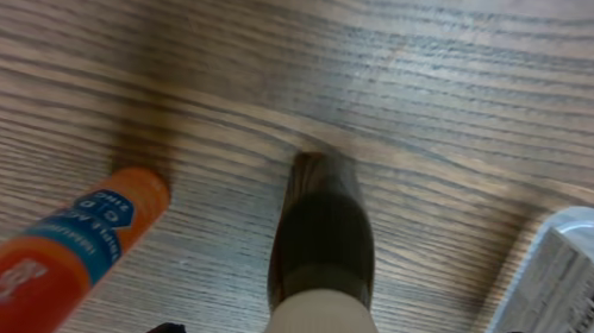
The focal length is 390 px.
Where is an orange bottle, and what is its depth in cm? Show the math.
Location: (26, 283)
Edge pixels: (1, 246), (72, 311)
Span in pixels = √((72 − 1)² + (311 − 246)²) = 96 px
Real span ≈ 2.6 cm
Depth = focal length × real span / span in pixels = 390 × 2.6 / 96 = 10.6 cm
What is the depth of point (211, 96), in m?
0.162
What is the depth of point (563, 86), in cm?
16.8
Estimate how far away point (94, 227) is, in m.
0.126
